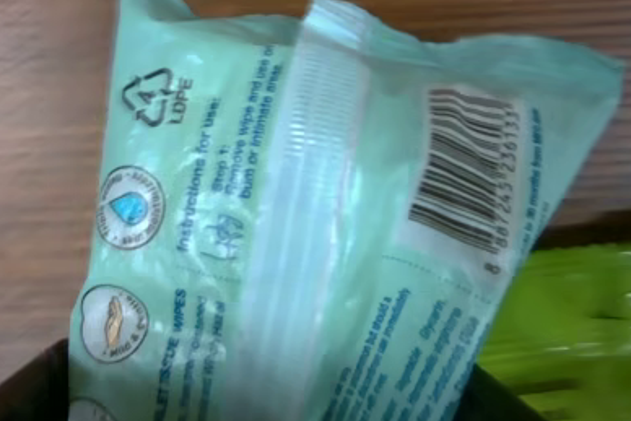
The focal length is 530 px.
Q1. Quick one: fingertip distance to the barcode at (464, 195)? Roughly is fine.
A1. 49 millimeters

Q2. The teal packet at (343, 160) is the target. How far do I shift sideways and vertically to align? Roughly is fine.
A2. 14 millimeters to the right, then 42 millimeters up

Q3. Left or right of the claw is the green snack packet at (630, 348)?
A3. Right

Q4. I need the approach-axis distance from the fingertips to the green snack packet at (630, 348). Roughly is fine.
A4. 6 millimeters

